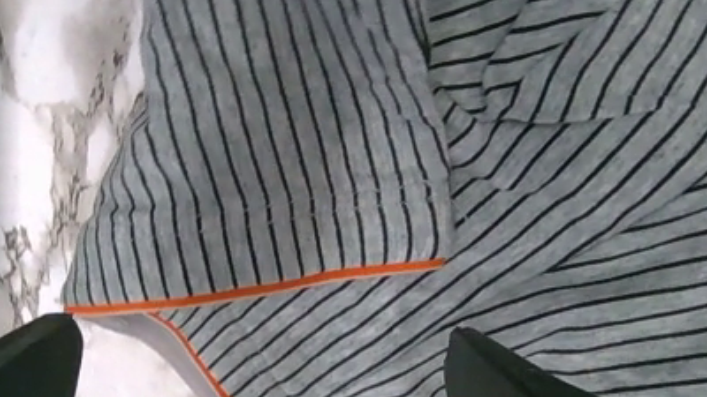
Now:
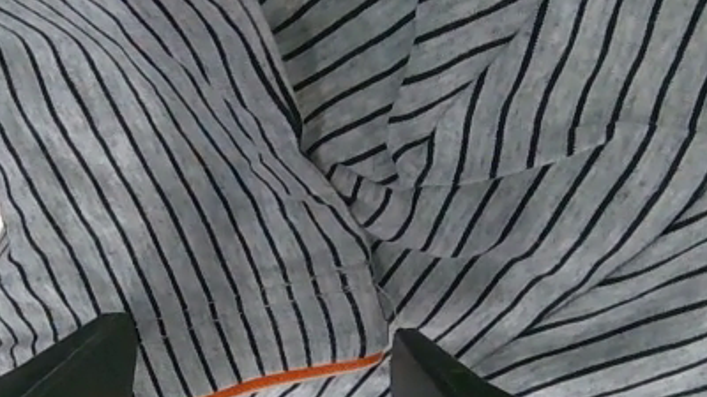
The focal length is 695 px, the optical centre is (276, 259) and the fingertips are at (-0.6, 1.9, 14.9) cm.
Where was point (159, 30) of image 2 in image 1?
out of view
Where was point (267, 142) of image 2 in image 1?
[400, 70]
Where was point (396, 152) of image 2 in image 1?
[488, 89]
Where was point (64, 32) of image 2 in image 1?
out of view
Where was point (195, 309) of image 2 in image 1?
[298, 202]
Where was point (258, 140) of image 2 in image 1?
[391, 67]
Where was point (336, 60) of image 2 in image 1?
[459, 8]
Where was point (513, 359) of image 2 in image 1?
[538, 287]
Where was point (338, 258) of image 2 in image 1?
[425, 173]
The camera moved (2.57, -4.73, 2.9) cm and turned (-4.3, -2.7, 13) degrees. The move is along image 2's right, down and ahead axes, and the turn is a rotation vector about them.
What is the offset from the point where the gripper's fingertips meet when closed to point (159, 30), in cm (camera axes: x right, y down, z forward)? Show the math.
Match in image 1: out of view, so can't triangulate
Depth ~ 13.6 cm
Right of the camera = (x - centre x) * depth / focal length = (159 - 276) * 13.6 / 695 = -2.3 cm
Down from the camera = (y - centre y) * depth / focal length = (30 - 259) * 13.6 / 695 = -4.5 cm
Offset = (right, down, depth) - fingertips = (-2.3, -4.5, 13.6) - (-0.6, 1.9, 14.9) = (-1.7, -6.4, -1.3) cm
Between the fingers? no
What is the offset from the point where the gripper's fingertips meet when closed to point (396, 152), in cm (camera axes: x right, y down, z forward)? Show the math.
Match in image 1: (488, 89)
Lens distortion: small
With the camera's turn undone = (488, 89) rotated by (4.3, 2.7, -13) degrees = (478, -19)
Parallax in y = -19 - 152 = -171 px
Pixels from centre = -19 - 259 = -278 px
Depth = (focal length * move down - pixels from centre * move ahead) / parallax = (695 * (-4.73) - (-278) * 2.9) / (-171) = (-3287.35 - (-806.2)) / (-171) = -2481.15 / (-171) = 14.5 cm
Right of the camera = (x - centre x) * depth / focal length = (396 - 276) * 14.5 / 695 = 2.5 cm
Down from the camera = (y - centre y) * depth / focal length = (152 - 259) * 14.5 / 695 = -2.2 cm
Offset = (right, down, depth) - fingertips = (2.5, -2.2, 14.5) - (-0.6, 1.9, 14.9) = (3.1, -4.1, -0.4) cm
Between the fingers? no
